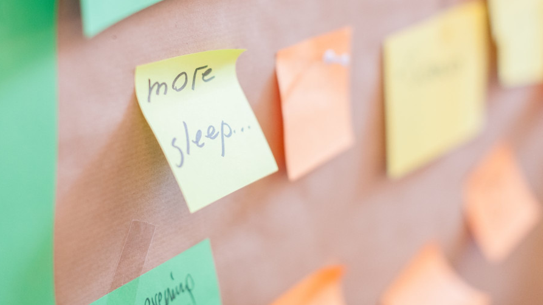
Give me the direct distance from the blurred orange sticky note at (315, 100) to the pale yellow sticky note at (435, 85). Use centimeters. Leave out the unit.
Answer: 8.4
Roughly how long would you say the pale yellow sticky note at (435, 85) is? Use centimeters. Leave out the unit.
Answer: 9.2
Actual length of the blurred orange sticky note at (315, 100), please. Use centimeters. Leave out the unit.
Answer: 5.9
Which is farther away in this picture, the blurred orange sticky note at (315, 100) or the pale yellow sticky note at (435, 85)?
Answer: pale yellow sticky note
